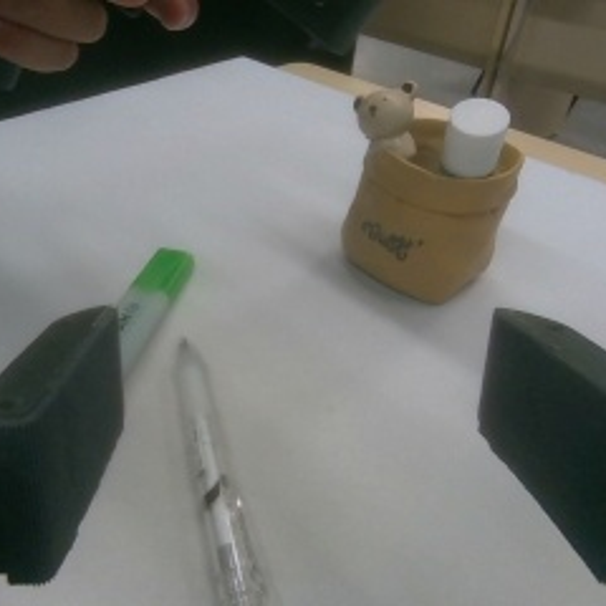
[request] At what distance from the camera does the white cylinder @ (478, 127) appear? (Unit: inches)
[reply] 9.4 inches
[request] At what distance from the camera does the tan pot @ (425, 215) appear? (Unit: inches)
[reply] 10.8 inches
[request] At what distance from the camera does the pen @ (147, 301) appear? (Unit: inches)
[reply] 11.2 inches
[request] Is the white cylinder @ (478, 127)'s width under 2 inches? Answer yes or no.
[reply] yes
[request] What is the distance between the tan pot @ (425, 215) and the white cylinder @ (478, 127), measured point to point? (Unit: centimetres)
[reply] 5.0 centimetres
